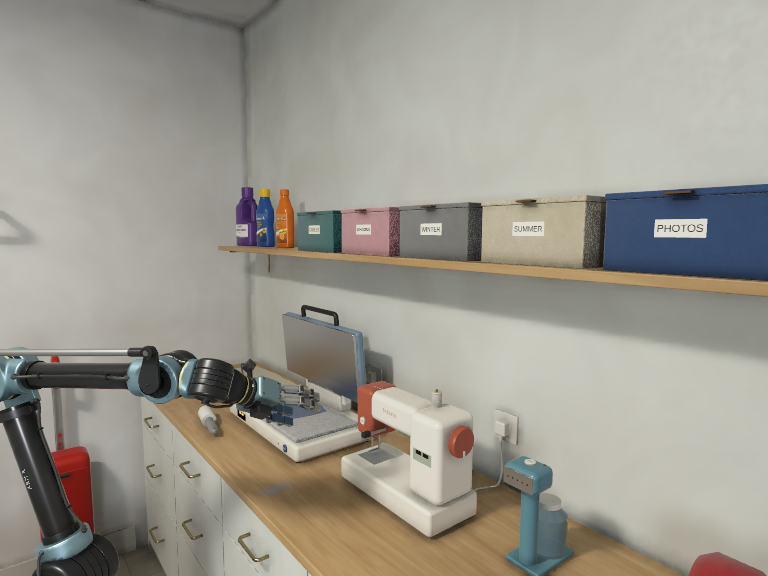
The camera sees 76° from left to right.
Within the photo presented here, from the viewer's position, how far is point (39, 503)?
1126mm

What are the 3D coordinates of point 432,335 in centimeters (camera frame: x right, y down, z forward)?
(16.0, 15.7, 163.6)

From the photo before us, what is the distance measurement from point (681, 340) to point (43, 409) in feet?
8.264

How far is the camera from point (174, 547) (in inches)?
81.72

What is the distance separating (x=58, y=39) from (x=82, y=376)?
1.849 metres

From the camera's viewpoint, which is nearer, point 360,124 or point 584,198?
point 584,198

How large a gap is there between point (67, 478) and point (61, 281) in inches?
33.86

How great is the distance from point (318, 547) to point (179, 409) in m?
1.116

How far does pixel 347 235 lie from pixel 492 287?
495 millimetres

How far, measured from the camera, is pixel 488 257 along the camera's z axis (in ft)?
3.767

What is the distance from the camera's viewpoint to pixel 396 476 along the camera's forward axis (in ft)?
4.349

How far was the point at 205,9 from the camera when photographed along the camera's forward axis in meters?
2.422

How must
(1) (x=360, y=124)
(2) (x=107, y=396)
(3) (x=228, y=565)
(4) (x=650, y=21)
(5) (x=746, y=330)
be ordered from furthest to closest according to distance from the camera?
(2) (x=107, y=396) → (1) (x=360, y=124) → (3) (x=228, y=565) → (4) (x=650, y=21) → (5) (x=746, y=330)

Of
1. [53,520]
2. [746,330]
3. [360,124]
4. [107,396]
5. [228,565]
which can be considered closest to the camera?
[746,330]

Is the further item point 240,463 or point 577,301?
point 240,463

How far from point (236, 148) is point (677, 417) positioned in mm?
2394

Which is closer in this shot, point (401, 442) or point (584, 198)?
point (584, 198)

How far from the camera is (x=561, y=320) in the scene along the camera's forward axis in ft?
4.117

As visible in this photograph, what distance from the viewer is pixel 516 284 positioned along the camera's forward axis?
1.357 m

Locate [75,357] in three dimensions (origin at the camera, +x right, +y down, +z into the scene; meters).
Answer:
(-1.435, 0.323, 2.303)

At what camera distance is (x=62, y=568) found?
3.594ft

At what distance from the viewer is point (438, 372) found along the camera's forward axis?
5.330ft

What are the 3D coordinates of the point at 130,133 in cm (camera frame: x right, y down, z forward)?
(-120.8, -73.6, 235.9)
